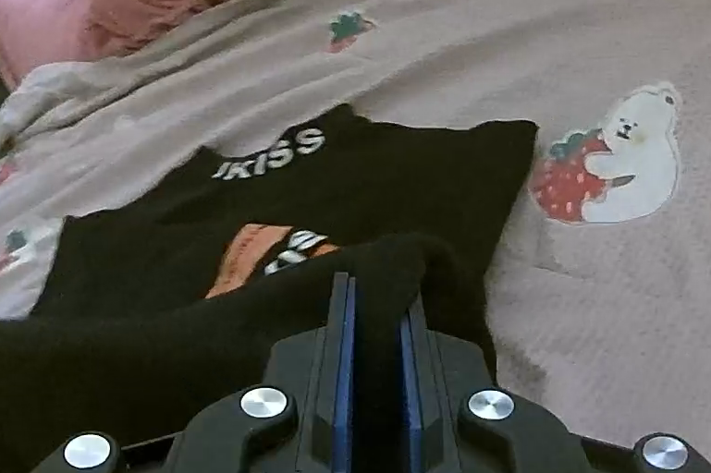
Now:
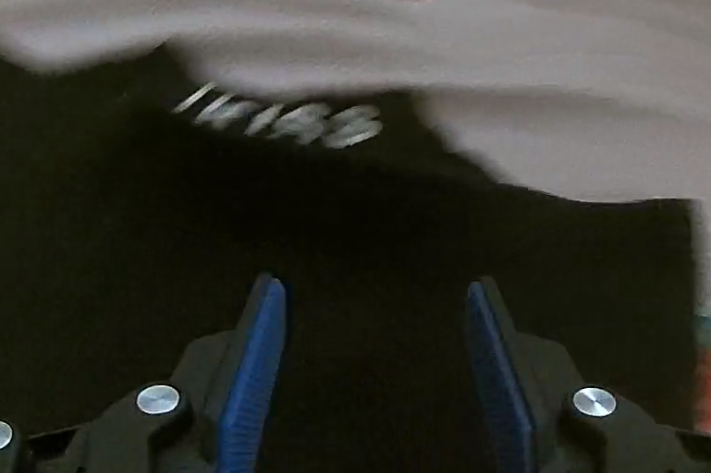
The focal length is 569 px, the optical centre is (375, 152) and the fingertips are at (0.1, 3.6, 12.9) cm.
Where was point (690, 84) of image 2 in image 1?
[538, 3]
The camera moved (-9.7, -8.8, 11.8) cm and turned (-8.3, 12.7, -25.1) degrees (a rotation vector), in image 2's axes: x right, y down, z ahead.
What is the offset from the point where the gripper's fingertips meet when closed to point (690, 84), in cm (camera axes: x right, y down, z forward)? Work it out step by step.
In image 1: (538, 3)
Lens distortion: too large to triangulate
Depth ≈ 28.6 cm
Right of the camera ≈ 17.9 cm
Down from the camera ≈ -3.9 cm
Offset = (right, down, depth) - fingertips = (17.9, -3.9, 28.6) - (0.1, 3.6, 12.9) = (17.8, -7.5, 15.7) cm
Would the fingertips close on that exact spot? no
